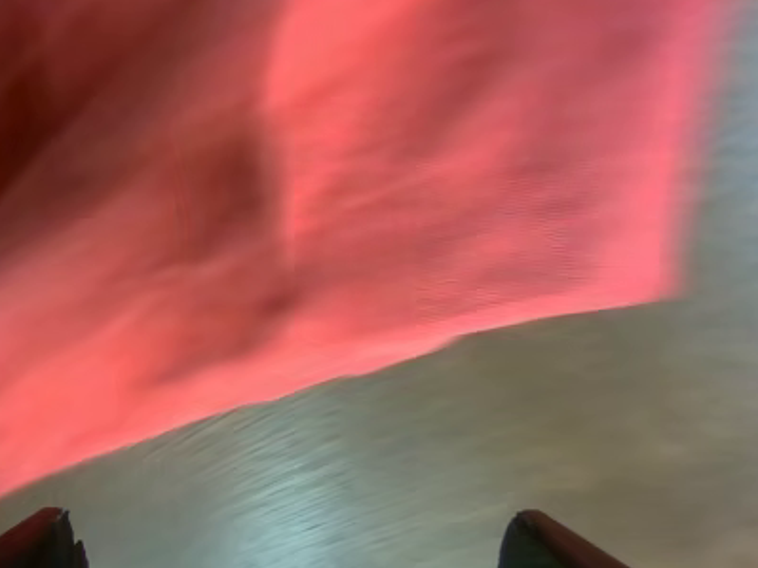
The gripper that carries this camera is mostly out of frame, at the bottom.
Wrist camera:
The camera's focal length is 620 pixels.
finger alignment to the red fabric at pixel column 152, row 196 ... 3.9 centimeters left, then 2.9 centimeters up
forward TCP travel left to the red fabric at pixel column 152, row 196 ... 10.1 centimeters
